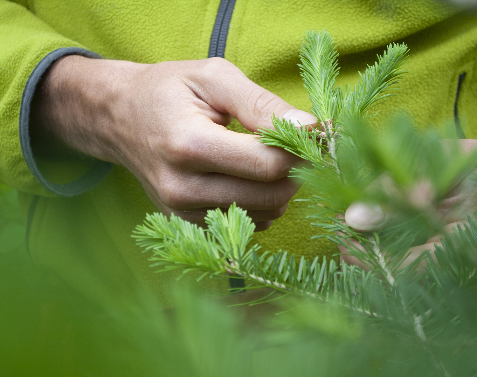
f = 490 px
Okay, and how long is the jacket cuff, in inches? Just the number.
4.1

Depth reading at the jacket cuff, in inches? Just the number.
14.4

